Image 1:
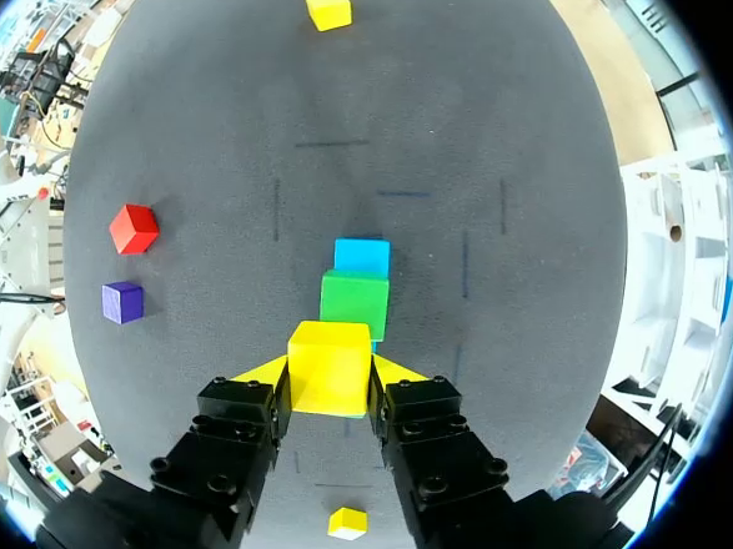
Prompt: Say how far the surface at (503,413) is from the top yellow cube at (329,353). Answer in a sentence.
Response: That's roughly 19.6 centimetres.

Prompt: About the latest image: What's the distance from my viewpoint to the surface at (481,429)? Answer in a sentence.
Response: That's 19.2 centimetres.

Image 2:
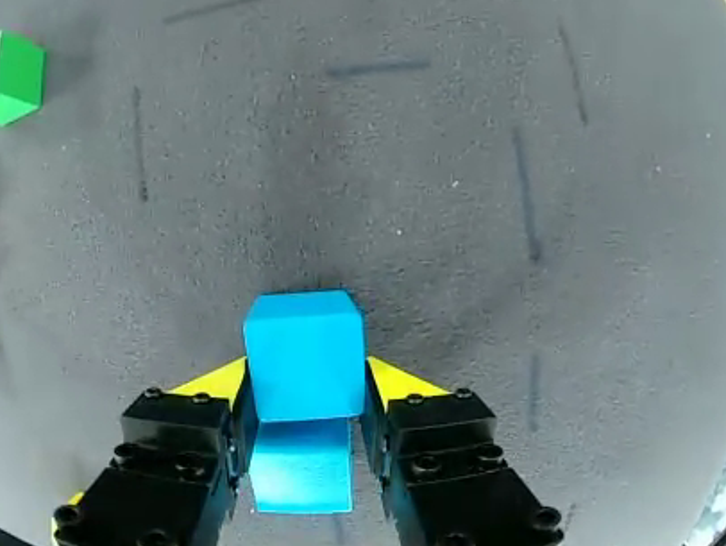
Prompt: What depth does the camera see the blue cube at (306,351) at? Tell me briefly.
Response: Estimated at 8.9 centimetres.

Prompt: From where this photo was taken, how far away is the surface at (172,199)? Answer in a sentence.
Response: That's 11.3 centimetres.

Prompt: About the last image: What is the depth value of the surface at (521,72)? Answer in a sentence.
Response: That's 11.0 centimetres.

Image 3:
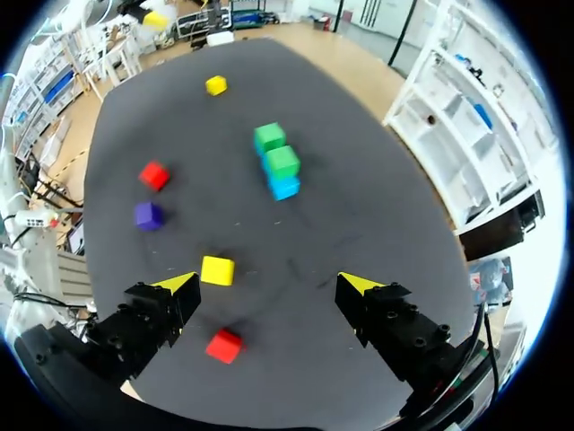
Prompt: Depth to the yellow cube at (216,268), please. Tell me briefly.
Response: Estimated at 20.0 centimetres.

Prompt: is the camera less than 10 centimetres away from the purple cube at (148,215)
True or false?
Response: false

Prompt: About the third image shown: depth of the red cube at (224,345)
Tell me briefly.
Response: Estimated at 16.6 centimetres.

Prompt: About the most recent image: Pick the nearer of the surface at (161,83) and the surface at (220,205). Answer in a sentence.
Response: Pretty sure it's the surface at (220,205).

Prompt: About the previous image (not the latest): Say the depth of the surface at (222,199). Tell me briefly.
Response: Roughly 11.4 centimetres from the viewpoint.

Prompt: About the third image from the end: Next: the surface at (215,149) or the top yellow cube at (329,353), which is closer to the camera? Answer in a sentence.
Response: That would be the top yellow cube at (329,353).

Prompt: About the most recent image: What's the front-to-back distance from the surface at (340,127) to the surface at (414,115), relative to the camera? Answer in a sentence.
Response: That's about 67.6 centimetres.

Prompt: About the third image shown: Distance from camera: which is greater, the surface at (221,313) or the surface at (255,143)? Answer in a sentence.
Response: It's the surface at (255,143).

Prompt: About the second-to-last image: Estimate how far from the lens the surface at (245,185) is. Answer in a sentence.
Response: That's 11.3 centimetres.

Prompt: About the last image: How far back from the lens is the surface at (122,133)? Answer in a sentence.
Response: It's 30.9 centimetres away.

